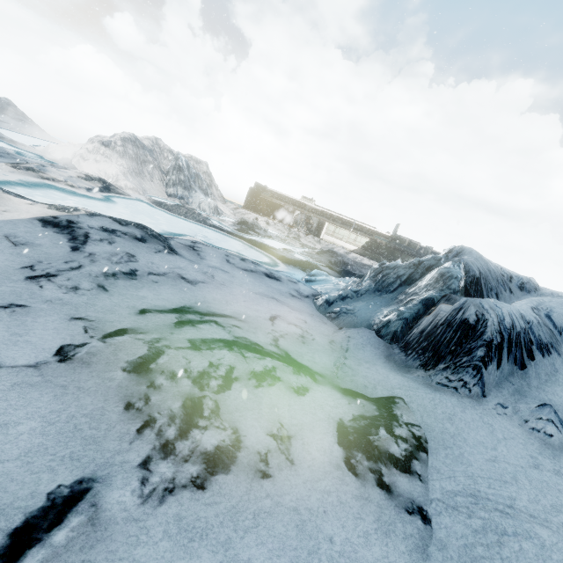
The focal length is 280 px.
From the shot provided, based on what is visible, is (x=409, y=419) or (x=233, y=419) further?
(x=409, y=419)

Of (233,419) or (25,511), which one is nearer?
(25,511)

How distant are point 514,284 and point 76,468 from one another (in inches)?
662

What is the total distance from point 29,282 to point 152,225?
42.1 feet

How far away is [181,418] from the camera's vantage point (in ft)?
14.1

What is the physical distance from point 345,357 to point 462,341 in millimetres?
3282

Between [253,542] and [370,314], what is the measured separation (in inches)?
367

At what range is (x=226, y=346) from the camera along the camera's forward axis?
643 cm

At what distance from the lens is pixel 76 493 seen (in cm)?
308

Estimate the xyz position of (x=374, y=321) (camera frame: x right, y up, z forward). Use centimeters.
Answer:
(362, -156, 1099)

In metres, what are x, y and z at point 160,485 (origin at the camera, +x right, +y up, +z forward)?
(-1.46, -2.46, 3.40)

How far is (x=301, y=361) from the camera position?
764 cm

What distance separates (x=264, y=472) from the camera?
160 inches

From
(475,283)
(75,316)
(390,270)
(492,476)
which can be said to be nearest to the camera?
(492,476)

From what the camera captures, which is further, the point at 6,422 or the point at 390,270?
the point at 390,270

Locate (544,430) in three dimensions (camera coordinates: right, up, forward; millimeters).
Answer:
(5469, -3095, 5844)

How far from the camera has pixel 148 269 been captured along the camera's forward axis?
388 inches

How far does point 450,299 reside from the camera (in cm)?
888

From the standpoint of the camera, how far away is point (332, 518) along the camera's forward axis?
12.6 ft

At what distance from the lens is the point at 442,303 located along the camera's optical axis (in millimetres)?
9031

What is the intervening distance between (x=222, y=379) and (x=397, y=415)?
151 inches

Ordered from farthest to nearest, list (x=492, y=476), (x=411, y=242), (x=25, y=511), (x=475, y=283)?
1. (x=411, y=242)
2. (x=475, y=283)
3. (x=492, y=476)
4. (x=25, y=511)

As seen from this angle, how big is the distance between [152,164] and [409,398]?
3545 cm
